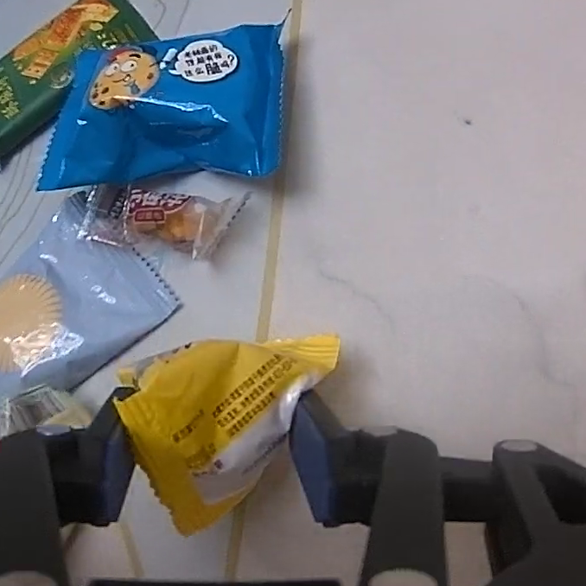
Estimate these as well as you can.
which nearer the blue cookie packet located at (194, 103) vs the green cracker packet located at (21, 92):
The blue cookie packet
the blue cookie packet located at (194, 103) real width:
4.6 cm
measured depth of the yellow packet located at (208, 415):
13.5 cm
